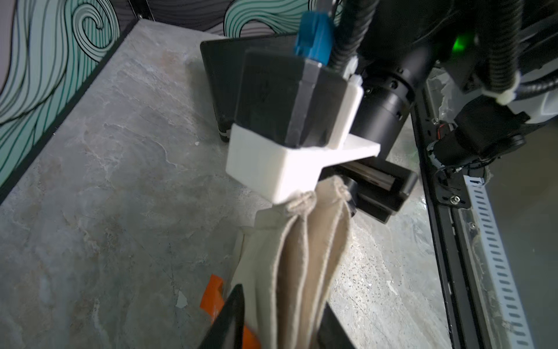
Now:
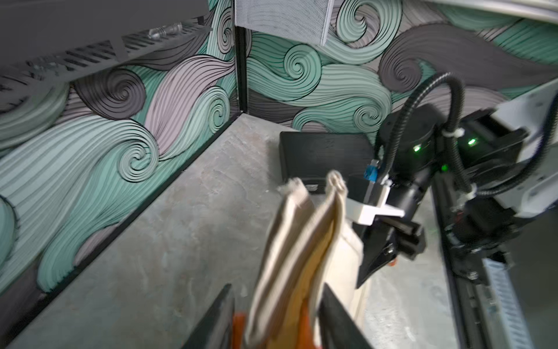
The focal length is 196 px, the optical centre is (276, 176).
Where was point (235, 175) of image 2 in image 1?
[143, 128]
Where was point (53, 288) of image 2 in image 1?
out of view
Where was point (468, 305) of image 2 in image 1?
[450, 235]
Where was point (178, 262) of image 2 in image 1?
[69, 287]
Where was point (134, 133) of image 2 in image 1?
out of view
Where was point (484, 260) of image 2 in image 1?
[465, 177]
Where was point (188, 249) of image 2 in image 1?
[82, 262]
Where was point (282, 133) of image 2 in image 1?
[203, 45]
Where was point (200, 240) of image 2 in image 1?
[100, 244]
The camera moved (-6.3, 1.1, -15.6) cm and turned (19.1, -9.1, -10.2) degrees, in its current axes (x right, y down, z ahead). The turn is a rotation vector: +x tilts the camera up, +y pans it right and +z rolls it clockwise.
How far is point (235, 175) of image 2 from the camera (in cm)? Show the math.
Same point in image 1: (143, 128)
Lens distortion: small
Corrected for the turn = (143, 128) rotated by (-19.1, 9.1, 10.2) degrees = (192, 178)
Shift in x = 192 − 235 = -43 px
Pixels from centre = 192 − 276 = -84 px
Depth = (focal length × move right − pixels from centre × move ahead) ÷ shift = (196 × (-6.3) − (-84) × (-15.6)) ÷ (-43) = (-1234.8 − 1310.4) ÷ (-43) = -2545.2 ÷ (-43) = 59.2 cm
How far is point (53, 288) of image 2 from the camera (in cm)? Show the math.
Same point in image 1: out of view, so can't triangulate
Estimated depth ≈ 37.1 cm
